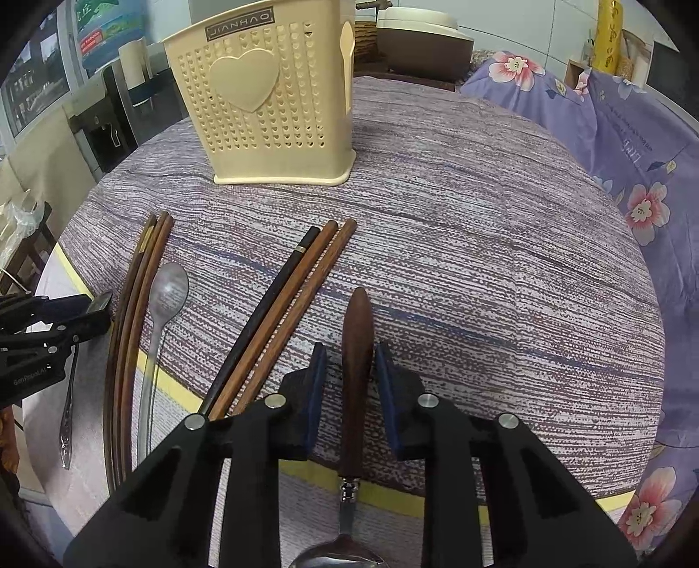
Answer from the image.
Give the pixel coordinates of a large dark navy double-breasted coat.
I can't tell, because I don't see any large dark navy double-breasted coat.
